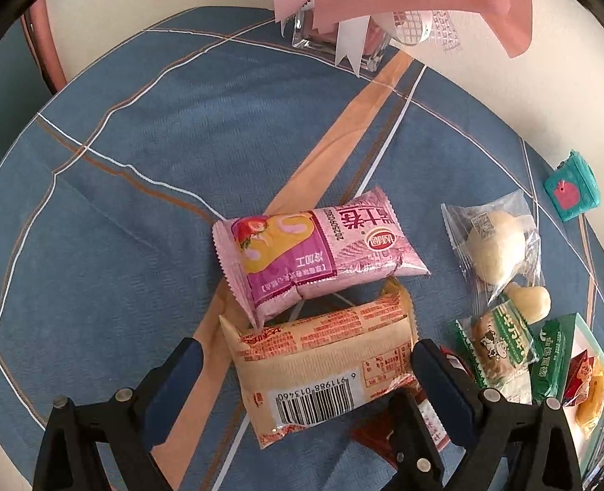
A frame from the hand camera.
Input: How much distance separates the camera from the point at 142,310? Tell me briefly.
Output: The distance between the lens and the point at 142,310 is 12cm.
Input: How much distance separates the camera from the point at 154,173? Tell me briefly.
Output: The distance between the lens and the point at 154,173 is 15cm.
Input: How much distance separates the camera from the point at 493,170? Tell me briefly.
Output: The distance between the lens and the point at 493,170 is 21cm.
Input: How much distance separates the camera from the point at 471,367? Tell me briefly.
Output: The distance between the lens and the point at 471,367 is 13cm.
